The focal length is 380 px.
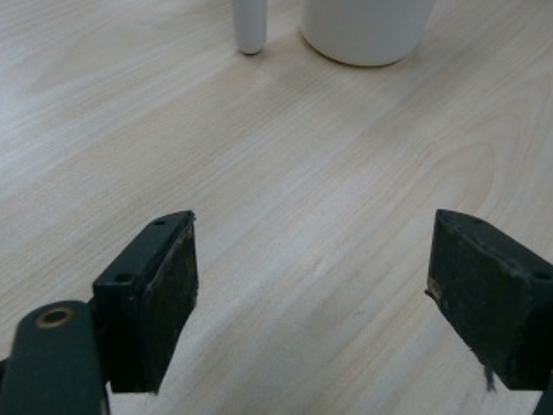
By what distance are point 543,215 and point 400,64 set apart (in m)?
0.110

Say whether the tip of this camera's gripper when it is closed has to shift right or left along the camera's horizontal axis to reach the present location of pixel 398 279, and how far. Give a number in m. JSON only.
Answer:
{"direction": "right", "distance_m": 0.033}

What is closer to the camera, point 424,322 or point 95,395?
point 95,395

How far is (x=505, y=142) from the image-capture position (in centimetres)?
18.0

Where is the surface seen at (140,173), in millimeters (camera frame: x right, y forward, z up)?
(-58, 162, 14)

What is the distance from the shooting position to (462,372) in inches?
4.76

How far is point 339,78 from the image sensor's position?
202mm

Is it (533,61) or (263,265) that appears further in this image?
(533,61)

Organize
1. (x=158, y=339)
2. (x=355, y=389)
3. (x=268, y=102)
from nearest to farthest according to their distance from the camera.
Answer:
(x=158, y=339), (x=355, y=389), (x=268, y=102)

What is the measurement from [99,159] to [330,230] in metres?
0.105

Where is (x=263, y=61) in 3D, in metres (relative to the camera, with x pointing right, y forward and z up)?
(-0.007, 0.208, 0.081)

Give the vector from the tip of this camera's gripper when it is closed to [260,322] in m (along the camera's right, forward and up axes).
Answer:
(-0.018, 0.015, -0.032)

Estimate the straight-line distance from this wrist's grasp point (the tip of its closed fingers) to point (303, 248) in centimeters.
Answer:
3.3

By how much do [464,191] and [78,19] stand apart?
0.766 ft

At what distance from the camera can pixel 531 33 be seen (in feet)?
0.768

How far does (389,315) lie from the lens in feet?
0.430

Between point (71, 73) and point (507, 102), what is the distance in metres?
0.230

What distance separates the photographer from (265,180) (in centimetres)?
16.2

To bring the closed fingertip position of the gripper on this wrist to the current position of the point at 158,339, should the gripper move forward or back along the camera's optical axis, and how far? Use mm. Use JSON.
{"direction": "back", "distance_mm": 40}

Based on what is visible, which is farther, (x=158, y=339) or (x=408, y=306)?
(x=408, y=306)

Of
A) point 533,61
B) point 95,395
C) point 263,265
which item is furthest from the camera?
point 533,61

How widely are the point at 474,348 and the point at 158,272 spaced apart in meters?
0.069

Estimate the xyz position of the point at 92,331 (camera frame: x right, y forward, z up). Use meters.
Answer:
(-0.031, 0.063, -0.021)

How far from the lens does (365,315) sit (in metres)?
0.131

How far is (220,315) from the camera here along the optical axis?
5.10 inches

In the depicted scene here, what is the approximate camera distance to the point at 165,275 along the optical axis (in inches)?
3.05
